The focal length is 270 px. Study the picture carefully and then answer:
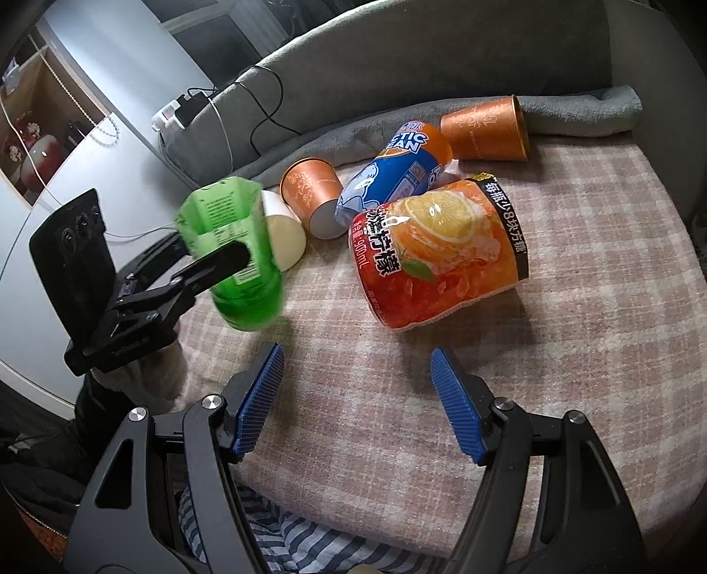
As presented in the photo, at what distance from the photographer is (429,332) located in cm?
18.4

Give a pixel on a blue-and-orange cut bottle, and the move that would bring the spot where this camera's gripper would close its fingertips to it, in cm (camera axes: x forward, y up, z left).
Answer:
[393, 177], offset (7.9, 11.9, -3.0)

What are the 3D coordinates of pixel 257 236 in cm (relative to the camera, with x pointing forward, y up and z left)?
(16.1, 2.7, 6.1)

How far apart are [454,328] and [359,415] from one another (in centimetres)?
9.0

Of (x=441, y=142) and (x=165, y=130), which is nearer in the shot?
(x=441, y=142)

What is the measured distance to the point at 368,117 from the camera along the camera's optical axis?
31.1 cm

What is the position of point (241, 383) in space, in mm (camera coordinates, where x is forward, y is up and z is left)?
(83, -36, 39)

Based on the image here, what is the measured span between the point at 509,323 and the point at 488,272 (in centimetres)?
5.2

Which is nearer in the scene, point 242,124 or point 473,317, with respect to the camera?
point 473,317

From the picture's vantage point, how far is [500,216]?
12.3 centimetres

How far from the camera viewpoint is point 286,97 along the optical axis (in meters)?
0.328

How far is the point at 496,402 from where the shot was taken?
0.072 metres

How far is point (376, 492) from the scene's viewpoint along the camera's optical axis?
0.138m

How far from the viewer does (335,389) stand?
194 millimetres

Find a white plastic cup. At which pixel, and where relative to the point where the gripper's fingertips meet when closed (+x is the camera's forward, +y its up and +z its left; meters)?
(285, 230), offset (0.142, 0.087, 0.072)

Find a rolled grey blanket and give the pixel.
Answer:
[583, 111]

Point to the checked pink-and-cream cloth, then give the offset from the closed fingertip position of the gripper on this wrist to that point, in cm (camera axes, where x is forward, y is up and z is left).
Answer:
[553,353], offset (0.3, -1.0, -12.2)

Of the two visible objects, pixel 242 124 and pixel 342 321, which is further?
pixel 242 124

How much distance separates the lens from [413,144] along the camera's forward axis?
8.58 inches

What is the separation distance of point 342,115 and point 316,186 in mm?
167

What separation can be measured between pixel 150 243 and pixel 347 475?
62.3cm
